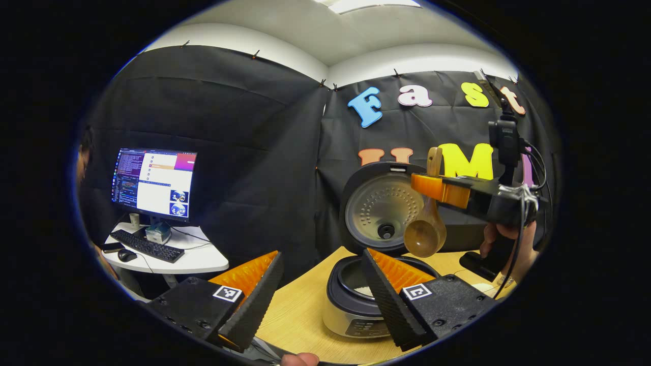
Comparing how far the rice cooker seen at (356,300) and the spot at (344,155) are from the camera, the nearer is the rice cooker seen at (356,300).
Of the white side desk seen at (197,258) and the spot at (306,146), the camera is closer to the white side desk seen at (197,258).
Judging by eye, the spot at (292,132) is 958 millimetres from the camera.
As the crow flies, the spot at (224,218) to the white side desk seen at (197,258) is 391 millimetres.
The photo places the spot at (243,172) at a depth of 793 millimetres.
